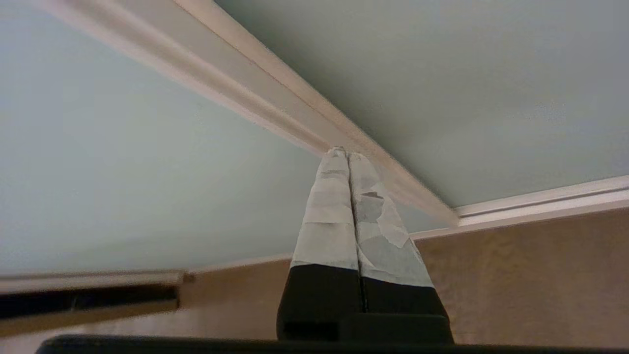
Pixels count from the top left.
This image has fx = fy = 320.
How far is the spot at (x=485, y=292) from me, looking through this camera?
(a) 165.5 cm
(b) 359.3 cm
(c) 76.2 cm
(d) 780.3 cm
(c) 76.2 cm
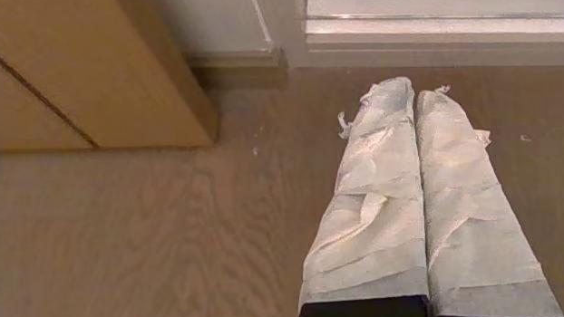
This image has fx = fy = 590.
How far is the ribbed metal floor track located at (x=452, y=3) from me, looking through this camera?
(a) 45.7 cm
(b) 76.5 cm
(b) 76.5 cm
